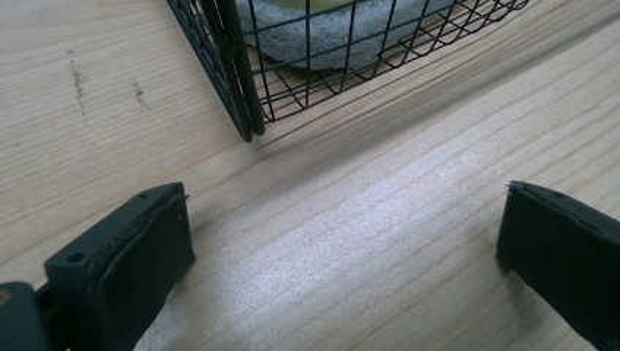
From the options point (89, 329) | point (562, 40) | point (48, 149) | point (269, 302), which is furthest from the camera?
point (562, 40)

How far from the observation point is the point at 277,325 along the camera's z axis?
0.289 feet

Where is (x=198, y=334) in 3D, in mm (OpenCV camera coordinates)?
(-31, 44, 87)

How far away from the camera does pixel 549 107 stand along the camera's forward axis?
12.0 cm

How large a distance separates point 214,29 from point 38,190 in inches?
3.56

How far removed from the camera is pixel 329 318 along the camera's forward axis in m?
0.09

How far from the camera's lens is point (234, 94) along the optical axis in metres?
0.08

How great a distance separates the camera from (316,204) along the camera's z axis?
10.4 cm

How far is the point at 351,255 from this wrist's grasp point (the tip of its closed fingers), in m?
0.02

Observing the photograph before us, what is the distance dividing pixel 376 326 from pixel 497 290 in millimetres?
37

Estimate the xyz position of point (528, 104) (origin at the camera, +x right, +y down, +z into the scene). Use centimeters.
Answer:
(8.4, -2.7, 12.1)

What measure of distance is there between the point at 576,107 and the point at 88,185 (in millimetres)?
180

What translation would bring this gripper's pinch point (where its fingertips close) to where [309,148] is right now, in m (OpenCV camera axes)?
(-0.010, -0.017, 0.000)

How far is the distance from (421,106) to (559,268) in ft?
0.23

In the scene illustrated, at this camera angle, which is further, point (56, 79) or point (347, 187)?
point (56, 79)

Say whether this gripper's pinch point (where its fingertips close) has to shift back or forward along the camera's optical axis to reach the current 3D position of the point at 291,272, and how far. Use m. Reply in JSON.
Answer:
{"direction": "back", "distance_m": 0.019}

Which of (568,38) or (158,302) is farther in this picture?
(568,38)

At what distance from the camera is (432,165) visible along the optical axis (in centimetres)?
11.0

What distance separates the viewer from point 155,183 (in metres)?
0.11

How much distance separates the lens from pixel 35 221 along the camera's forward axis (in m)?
0.10

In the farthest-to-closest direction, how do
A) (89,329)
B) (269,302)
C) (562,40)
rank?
(562,40) > (269,302) > (89,329)

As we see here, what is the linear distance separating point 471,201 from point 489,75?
0.06 metres

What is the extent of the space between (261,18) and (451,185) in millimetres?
84

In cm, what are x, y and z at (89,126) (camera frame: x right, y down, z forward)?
(-8.3, -1.8, 11.8)

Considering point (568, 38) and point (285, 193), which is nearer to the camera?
point (285, 193)

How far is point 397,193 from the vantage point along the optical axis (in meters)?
0.10

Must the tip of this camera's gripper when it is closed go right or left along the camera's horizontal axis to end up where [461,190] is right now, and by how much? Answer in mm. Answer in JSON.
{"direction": "right", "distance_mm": 41}
